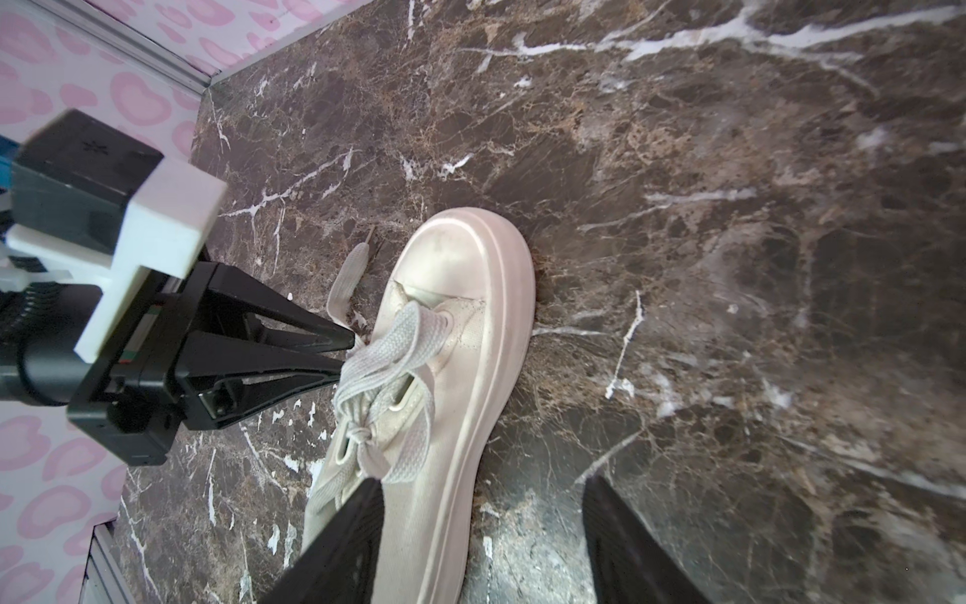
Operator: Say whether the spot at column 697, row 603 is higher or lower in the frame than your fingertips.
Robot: lower
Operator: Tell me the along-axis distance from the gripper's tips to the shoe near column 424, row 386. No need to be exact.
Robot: roughly 67 mm
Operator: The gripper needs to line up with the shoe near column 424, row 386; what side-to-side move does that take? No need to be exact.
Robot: left: 26 mm
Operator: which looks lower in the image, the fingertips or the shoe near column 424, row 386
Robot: the fingertips
